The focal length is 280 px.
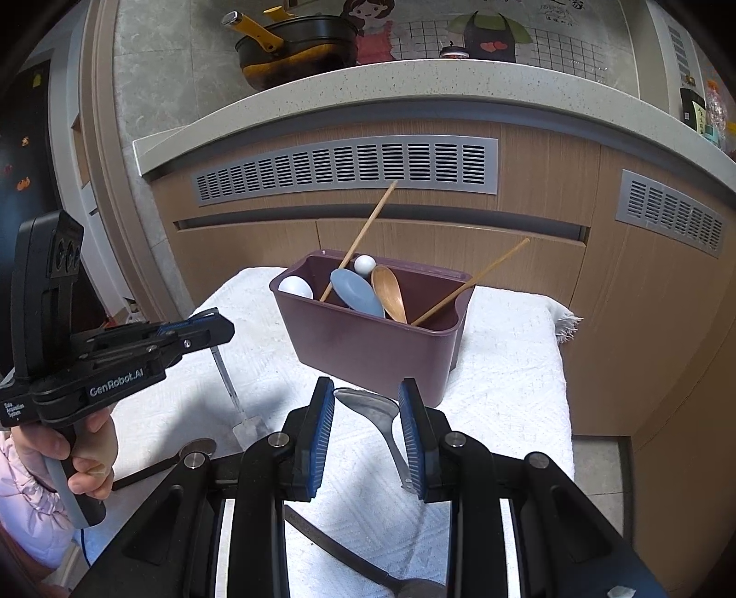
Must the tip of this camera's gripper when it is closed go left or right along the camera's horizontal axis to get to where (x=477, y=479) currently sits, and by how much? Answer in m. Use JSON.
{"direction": "right", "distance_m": 0.028}

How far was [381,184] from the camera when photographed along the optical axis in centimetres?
38.7

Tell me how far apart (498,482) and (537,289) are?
1.351 ft

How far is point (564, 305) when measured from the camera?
1.269 feet

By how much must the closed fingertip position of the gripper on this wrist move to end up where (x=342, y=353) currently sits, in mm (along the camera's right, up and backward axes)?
(-24, -4, -143)

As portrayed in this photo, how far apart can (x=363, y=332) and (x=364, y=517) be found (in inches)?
6.14

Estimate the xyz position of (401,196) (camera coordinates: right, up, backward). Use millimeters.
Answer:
(51, 170, -389)

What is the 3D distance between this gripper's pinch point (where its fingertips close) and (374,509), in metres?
0.136

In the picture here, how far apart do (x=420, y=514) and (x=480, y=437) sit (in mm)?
90

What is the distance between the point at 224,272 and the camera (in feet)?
2.066

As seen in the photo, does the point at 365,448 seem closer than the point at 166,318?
Yes

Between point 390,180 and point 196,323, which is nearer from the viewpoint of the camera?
point 196,323

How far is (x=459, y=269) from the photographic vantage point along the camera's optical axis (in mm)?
426

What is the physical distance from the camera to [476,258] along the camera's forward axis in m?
0.405

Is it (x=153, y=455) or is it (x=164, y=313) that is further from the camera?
(x=164, y=313)

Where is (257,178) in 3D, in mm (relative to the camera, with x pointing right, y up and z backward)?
(-196, 241, -444)

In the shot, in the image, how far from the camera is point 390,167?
367mm

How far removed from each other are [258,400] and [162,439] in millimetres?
137

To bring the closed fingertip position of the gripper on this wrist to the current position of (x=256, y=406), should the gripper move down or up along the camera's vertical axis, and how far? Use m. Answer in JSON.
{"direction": "down", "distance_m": 0.067}

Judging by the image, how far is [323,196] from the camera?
1.409 feet

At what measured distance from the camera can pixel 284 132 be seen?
378mm

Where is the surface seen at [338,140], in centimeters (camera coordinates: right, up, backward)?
(-4.1, 25.5, -36.3)

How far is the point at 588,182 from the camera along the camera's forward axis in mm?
267

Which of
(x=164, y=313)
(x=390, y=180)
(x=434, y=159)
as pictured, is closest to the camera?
(x=434, y=159)

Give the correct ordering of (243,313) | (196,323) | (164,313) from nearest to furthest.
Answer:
(196,323)
(243,313)
(164,313)

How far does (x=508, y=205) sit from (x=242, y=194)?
1.518 ft

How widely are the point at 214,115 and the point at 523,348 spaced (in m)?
0.606
